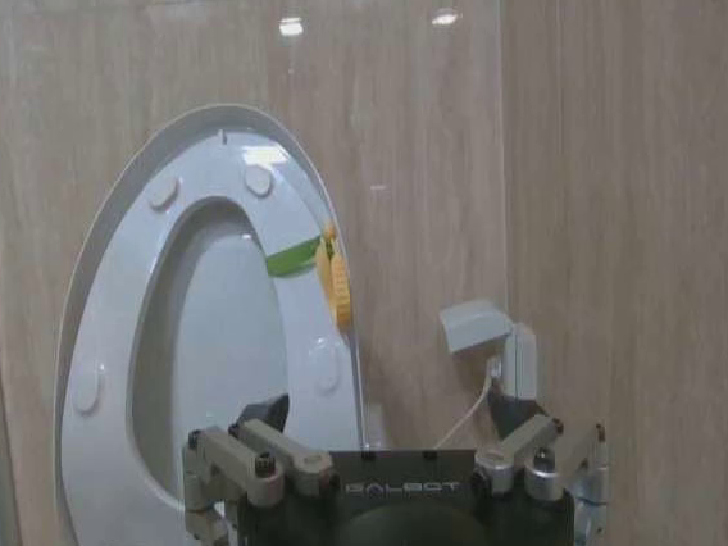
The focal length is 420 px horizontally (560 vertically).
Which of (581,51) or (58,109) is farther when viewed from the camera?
(58,109)

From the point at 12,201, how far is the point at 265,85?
52.1 centimetres

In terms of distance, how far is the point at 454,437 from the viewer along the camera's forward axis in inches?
32.09

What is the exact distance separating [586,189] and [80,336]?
2.072 ft

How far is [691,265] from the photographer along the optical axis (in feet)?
1.091

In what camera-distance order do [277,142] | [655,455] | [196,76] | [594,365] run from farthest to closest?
[196,76], [277,142], [594,365], [655,455]

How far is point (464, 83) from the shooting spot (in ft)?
2.585

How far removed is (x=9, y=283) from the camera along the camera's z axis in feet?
2.701

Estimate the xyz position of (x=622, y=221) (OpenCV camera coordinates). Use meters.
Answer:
(0.270, -0.041, 0.426)

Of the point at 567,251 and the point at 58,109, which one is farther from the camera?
the point at 58,109

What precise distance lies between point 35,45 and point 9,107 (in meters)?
0.101

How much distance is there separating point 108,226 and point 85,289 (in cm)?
6.6

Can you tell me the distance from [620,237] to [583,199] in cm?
8.5

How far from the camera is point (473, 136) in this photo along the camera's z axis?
0.793 meters

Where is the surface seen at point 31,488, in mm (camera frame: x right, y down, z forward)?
(-656, 320, 830)

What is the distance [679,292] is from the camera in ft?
1.135

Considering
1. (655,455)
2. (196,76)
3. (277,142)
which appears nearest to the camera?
(655,455)

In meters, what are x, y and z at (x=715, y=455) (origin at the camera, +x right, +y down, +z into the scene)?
(0.273, 0.106, 0.313)

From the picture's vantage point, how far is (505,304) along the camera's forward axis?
80.0 centimetres

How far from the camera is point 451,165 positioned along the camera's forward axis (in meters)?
0.797

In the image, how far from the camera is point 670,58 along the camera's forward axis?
0.352m

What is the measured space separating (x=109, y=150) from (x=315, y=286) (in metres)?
0.560
